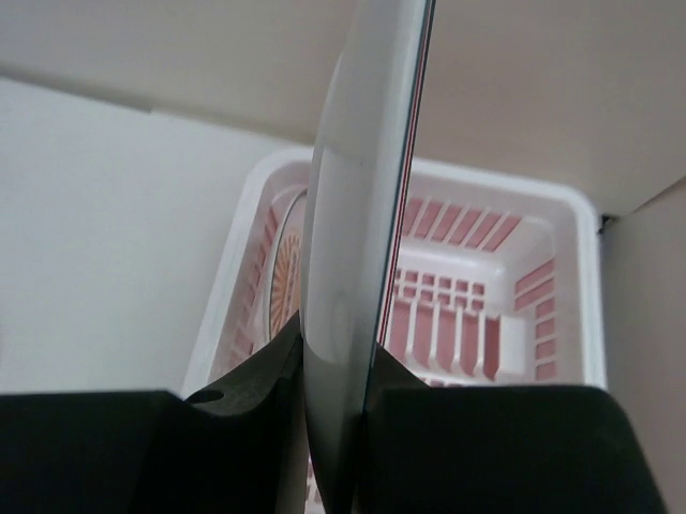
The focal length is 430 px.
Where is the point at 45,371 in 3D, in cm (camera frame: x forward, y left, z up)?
(43.9, 31.4, -11.7)

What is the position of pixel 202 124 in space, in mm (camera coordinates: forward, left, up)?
(571, 194, 183)

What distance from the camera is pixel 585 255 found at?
14.38 inches

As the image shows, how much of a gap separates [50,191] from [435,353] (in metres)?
0.500

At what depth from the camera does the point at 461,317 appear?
0.473 metres

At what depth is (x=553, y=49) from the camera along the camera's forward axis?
37.4cm

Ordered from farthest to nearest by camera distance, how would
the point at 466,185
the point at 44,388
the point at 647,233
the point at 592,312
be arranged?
the point at 647,233
the point at 44,388
the point at 466,185
the point at 592,312

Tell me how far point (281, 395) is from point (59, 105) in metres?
0.660

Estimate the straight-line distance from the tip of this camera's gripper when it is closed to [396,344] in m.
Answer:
0.324

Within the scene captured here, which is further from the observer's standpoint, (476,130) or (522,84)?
(476,130)

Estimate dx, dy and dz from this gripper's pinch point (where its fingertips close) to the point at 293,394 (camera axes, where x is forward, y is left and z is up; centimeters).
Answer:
(-6.1, 0.6, -0.9)

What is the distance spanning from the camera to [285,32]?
0.419 meters

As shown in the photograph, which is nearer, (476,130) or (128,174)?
(476,130)

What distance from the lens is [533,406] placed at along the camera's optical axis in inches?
1.30

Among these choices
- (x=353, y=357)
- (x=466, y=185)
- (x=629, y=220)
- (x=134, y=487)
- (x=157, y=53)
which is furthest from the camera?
(x=629, y=220)

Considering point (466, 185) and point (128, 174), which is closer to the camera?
point (466, 185)

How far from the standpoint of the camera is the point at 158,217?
51.4 centimetres

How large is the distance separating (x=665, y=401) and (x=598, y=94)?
0.320m

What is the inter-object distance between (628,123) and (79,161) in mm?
639

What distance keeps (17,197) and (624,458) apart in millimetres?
642

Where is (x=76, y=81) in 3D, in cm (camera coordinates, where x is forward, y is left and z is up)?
(56.2, 36.1, 24.0)

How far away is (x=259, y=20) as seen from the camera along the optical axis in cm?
41.4

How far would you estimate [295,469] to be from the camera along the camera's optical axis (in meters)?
0.090

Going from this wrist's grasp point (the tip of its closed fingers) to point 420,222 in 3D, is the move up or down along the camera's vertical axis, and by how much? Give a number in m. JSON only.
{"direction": "up", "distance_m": 0.060}

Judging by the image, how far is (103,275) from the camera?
482 millimetres

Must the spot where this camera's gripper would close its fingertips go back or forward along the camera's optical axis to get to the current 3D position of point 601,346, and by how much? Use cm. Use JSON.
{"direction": "forward", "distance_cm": 18.5}

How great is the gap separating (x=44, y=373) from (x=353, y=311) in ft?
1.602
